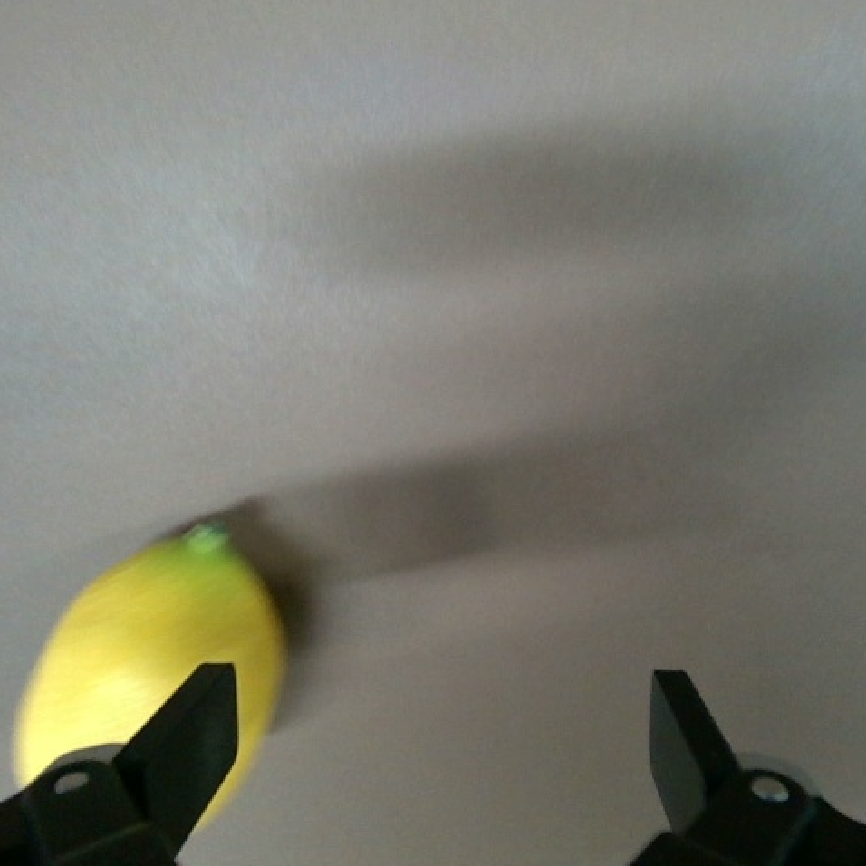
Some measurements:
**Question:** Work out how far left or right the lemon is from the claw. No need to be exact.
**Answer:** 3 inches left.

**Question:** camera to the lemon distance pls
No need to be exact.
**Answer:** Approx. 7 inches.

